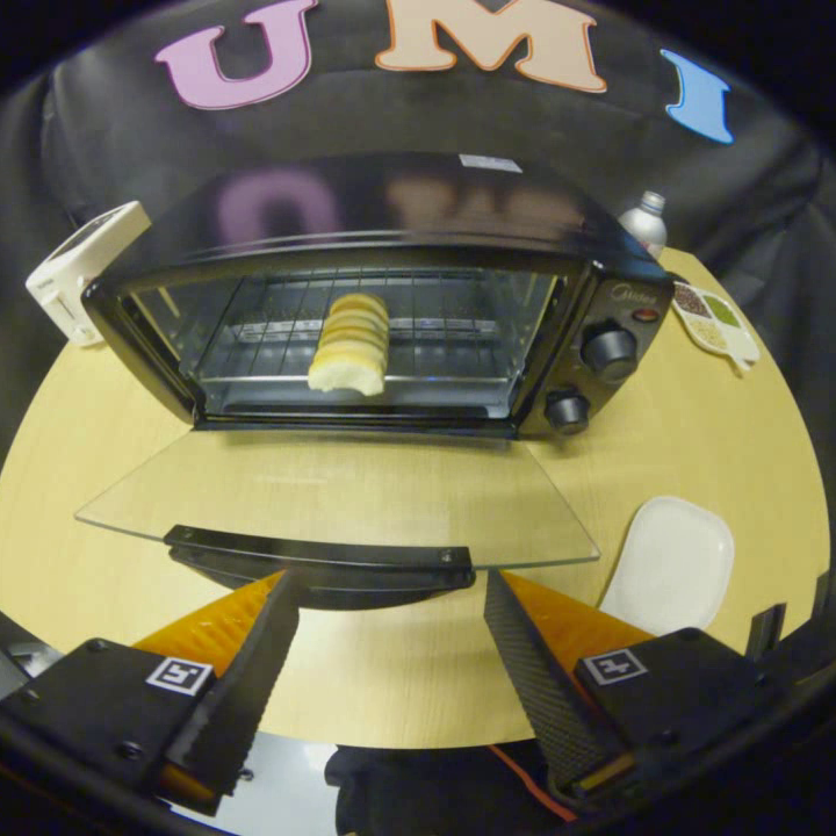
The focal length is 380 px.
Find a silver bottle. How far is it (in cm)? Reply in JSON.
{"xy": [646, 220], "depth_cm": 27.8}
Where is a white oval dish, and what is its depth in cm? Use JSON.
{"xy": [674, 563], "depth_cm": 23.8}
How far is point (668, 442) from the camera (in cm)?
31.5
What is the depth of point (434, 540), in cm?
27.6
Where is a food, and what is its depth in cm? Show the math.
Position in the image: (350, 344)
Endpoints: (319, 340), (387, 348)
Span in the image = sqrt((387 - 319)^2 + (348 - 340)^2) = 68 px
True span ≈ 4.6 cm
Depth = focal length * true span / span in the image = 380 * 4.6 / 68 = 25.7 cm
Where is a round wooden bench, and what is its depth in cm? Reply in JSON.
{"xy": [103, 556], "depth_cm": 26.1}
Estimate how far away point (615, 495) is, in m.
0.288
